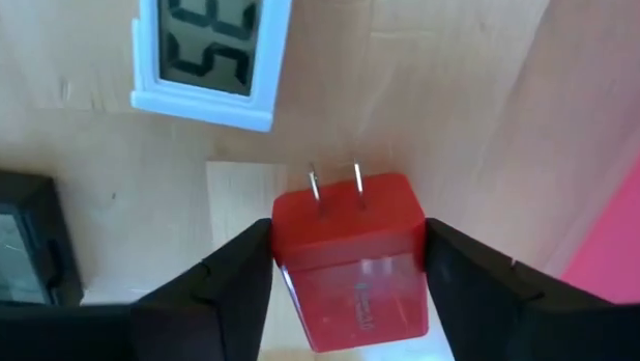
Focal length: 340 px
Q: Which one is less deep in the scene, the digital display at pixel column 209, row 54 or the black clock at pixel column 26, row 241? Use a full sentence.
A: Looking at the digital display at pixel column 209, row 54 and the black clock at pixel column 26, row 241, the camera sits closer to the digital display.
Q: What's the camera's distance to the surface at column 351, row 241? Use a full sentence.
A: Judging by eye, the surface at column 351, row 241 is 9.5 centimeters from the camera.
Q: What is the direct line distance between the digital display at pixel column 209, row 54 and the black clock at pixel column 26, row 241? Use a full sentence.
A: The actual distance between the digital display at pixel column 209, row 54 and the black clock at pixel column 26, row 241 is close to 8.9 centimeters.
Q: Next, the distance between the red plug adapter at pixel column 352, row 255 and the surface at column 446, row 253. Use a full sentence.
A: The straight-line distance between the red plug adapter at pixel column 352, row 255 and the surface at column 446, row 253 is 2.6 centimeters.
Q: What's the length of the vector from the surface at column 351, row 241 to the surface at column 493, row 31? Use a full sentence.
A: A string stretched from the surface at column 351, row 241 to the surface at column 493, row 31 would measure 6.9 centimeters.
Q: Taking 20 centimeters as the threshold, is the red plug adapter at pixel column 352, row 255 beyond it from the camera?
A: No.
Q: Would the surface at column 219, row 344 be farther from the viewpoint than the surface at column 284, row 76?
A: No.
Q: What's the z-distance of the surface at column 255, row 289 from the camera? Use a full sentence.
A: Looking through the camera, the surface at column 255, row 289 is about 8.2 centimeters away.
